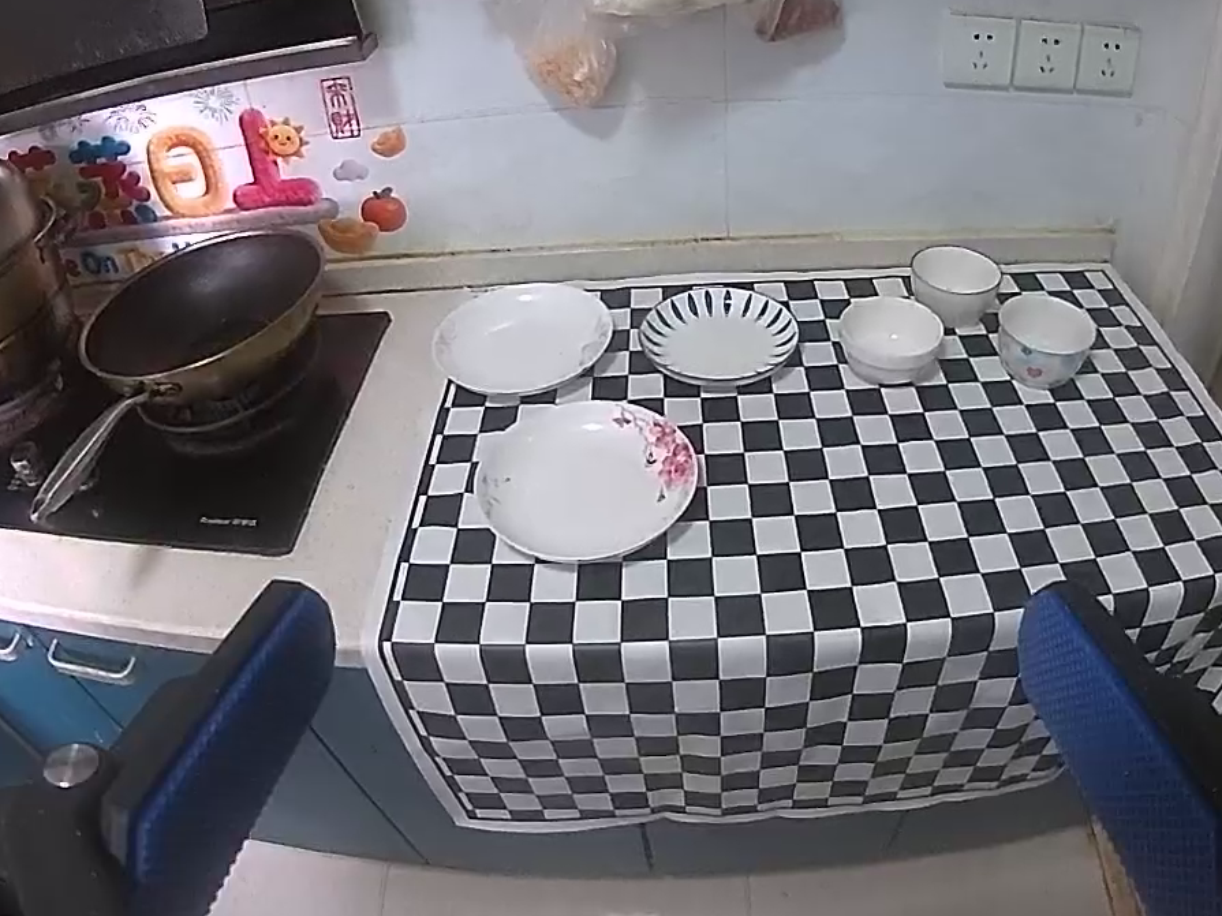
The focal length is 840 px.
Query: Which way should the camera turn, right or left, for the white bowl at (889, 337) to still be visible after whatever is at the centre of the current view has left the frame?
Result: right
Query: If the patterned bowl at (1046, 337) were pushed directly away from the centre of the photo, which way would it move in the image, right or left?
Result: right
